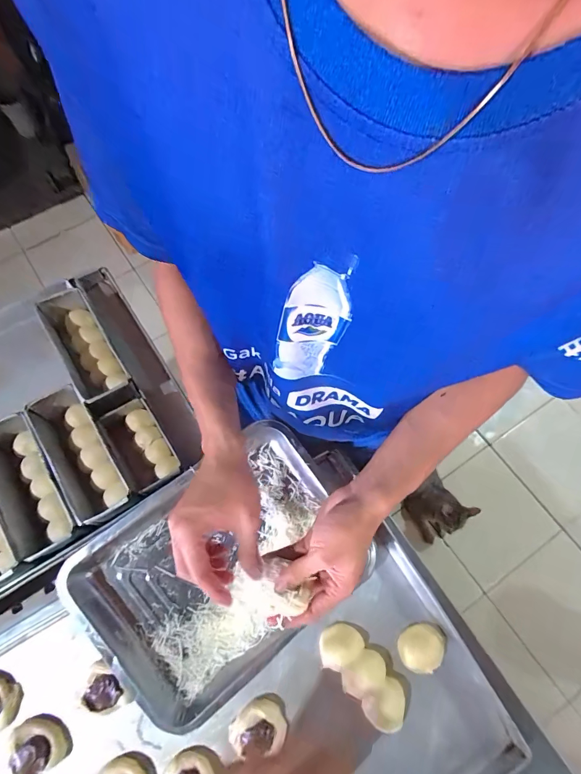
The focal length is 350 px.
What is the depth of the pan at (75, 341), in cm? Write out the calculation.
Endpoints: (52, 295), (108, 392)
Real span ~ 18.9 cm
Span in the image = sqrt((108 - 52)**2 + (392 - 295)**2) = 112 px
Depth = focal length * real span / span in the image = 350 * 18.9 / 112 = 59.1 cm
